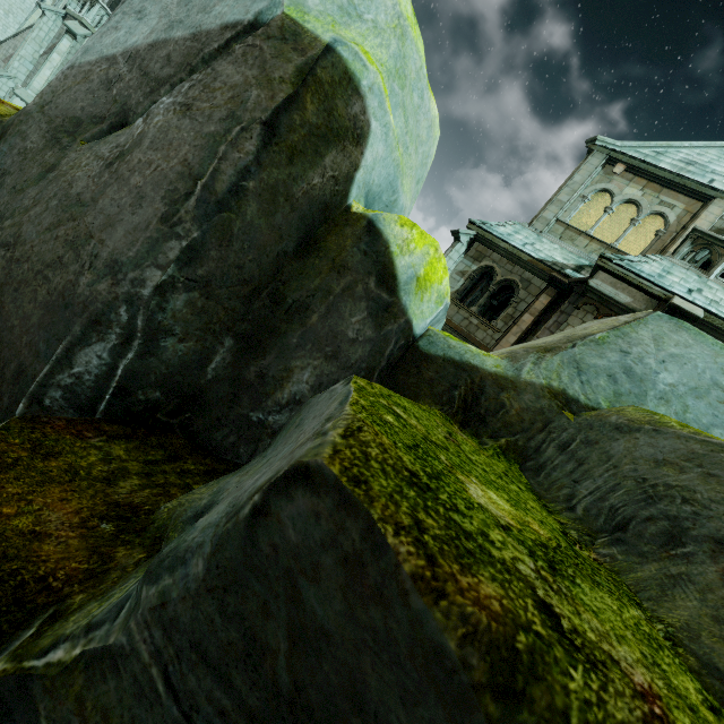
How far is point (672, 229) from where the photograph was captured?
41.9ft

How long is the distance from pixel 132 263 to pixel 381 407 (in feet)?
4.57

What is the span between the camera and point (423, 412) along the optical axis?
6.17 ft

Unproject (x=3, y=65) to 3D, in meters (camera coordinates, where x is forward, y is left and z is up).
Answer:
(23.36, 23.10, 19.16)

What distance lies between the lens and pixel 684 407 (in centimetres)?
217

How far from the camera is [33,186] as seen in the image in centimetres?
208

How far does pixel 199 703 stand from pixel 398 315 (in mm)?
1891

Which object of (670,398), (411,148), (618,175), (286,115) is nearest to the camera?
(286,115)

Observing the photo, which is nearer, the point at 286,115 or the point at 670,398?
the point at 286,115

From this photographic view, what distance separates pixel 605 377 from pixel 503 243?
12.6 meters

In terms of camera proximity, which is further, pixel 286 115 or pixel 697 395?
pixel 697 395

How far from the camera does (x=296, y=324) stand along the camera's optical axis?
82.4 inches

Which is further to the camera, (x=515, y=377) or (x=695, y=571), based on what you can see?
(x=515, y=377)

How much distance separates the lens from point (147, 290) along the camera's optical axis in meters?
1.73

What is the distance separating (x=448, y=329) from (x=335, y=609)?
45.0ft

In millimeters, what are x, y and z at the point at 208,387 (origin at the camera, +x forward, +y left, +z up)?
(2084, 882, -147)

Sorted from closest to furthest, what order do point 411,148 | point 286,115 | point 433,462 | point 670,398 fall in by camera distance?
point 433,462, point 286,115, point 670,398, point 411,148

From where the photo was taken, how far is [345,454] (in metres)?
0.72

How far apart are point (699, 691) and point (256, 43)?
2.90 m

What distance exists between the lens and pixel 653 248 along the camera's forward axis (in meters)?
12.8

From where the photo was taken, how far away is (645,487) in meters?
1.37

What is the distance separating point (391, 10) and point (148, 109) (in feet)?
5.41

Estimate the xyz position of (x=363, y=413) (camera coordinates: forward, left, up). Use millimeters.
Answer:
(1013, -5, -144)
